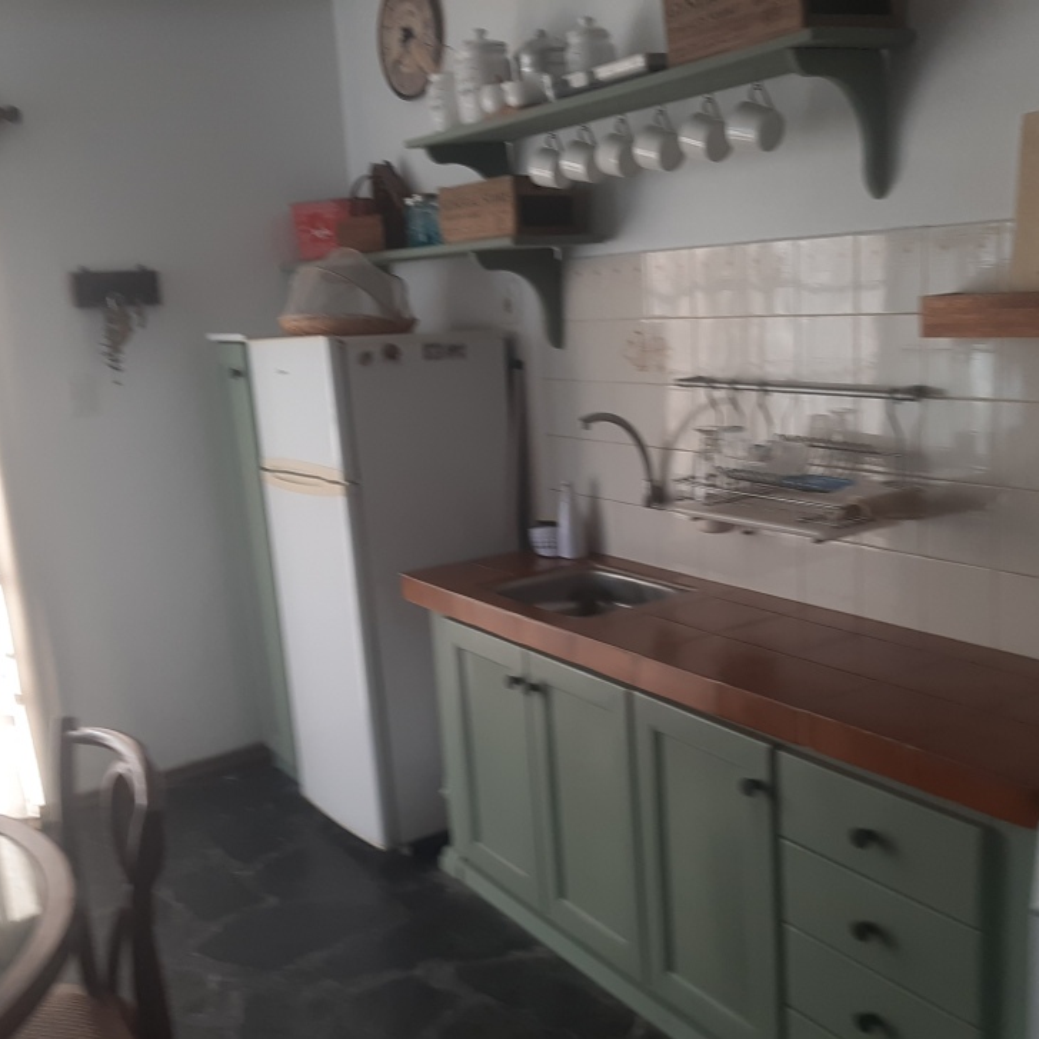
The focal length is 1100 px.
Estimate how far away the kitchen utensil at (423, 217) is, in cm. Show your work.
Opposite edges: (419, 193), (425, 246)
Real span ≈ 14.5 cm
Span in pixels = sqrt((425 - 419)^2 + (246 - 193)^2) = 53 px
Depth = focal length * real span / span in pixels = 1100 * 14.5 / 53 = 300.9 cm
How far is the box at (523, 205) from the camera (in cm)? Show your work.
Opposite edges: (438, 210), (591, 208)
Real span ≈ 38.5 cm
Span in pixels = sqrt((591 - 438)^2 + (210 - 208)^2) = 153 px
Depth = focal length * real span / span in pixels = 1100 * 38.5 / 153 = 276.8 cm
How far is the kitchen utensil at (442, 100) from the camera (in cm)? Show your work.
Opposite edges: (437, 72), (445, 129)
Real span ≈ 14.7 cm
Span in pixels = sqrt((445 - 437)^2 + (129 - 72)^2) = 58 px
Depth = focal length * real span / span in pixels = 1100 * 14.7 / 58 = 278.8 cm
